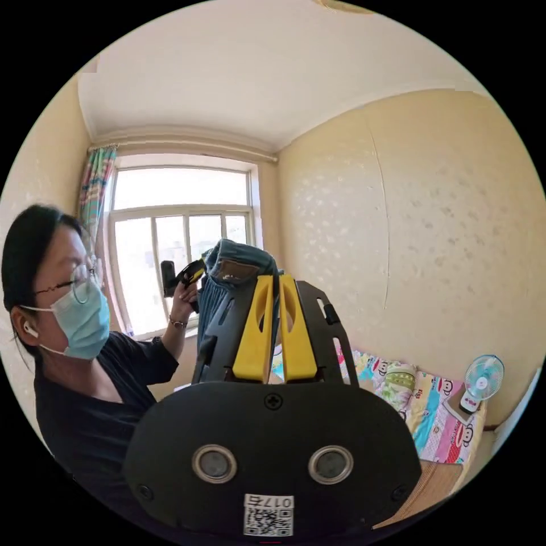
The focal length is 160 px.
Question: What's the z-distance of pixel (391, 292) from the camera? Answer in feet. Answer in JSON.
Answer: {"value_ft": 3.9}

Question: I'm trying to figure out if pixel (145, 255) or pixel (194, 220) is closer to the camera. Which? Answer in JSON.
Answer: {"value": "pixel (145, 255)"}

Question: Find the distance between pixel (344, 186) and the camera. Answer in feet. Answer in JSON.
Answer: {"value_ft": 4.6}

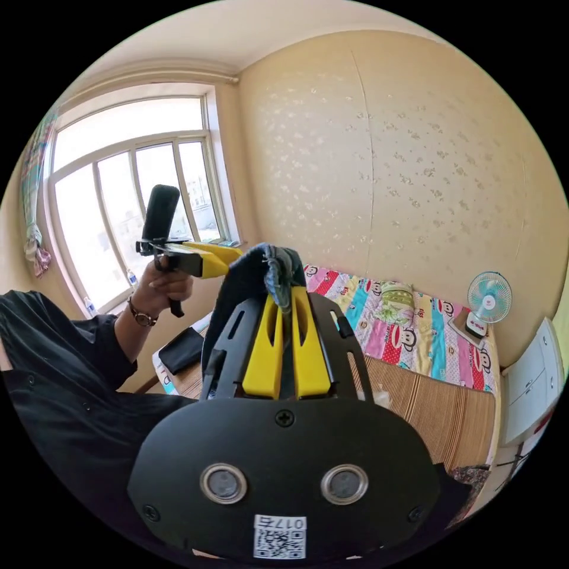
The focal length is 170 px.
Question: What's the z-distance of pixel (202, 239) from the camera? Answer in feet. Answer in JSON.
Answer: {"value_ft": 5.8}

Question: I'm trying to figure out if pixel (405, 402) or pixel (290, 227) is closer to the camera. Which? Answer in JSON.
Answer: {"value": "pixel (405, 402)"}

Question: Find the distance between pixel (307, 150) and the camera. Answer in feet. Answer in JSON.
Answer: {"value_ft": 4.0}

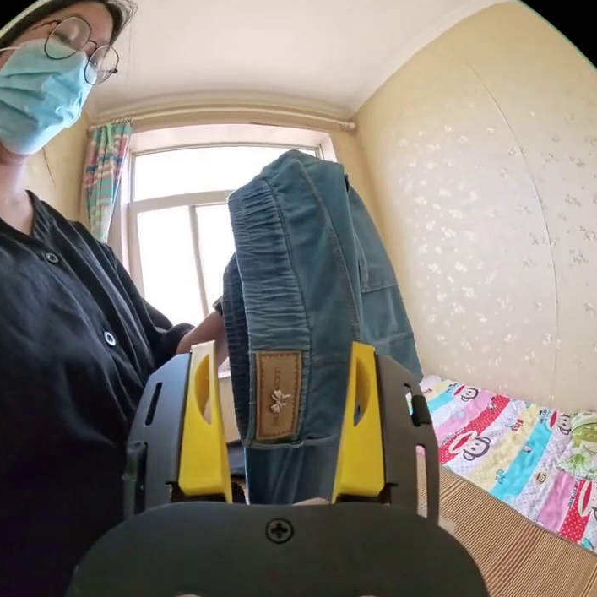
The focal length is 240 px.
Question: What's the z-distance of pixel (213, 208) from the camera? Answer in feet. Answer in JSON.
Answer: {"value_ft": 6.4}

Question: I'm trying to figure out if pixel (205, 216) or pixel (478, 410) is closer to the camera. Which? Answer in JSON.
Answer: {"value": "pixel (478, 410)"}

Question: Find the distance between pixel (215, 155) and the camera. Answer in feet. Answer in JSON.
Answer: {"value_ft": 6.7}

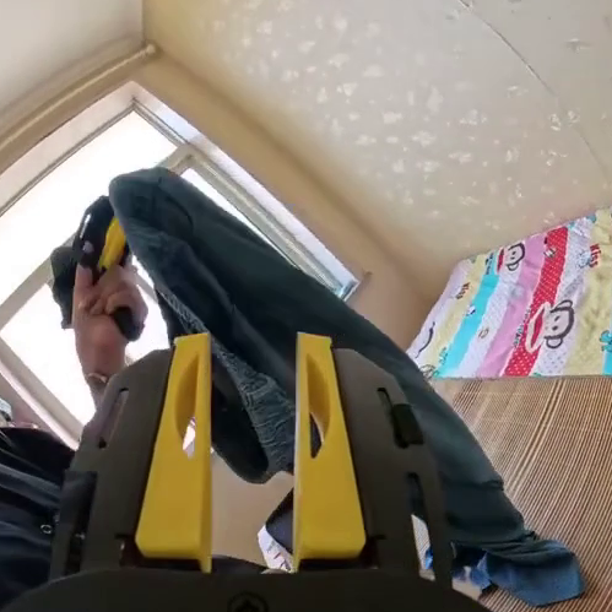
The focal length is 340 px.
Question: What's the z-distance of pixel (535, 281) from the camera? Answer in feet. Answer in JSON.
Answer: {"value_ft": 4.0}

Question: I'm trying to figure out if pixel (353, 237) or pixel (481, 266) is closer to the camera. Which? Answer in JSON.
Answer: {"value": "pixel (481, 266)"}

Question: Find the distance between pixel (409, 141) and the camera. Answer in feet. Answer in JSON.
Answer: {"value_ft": 5.2}

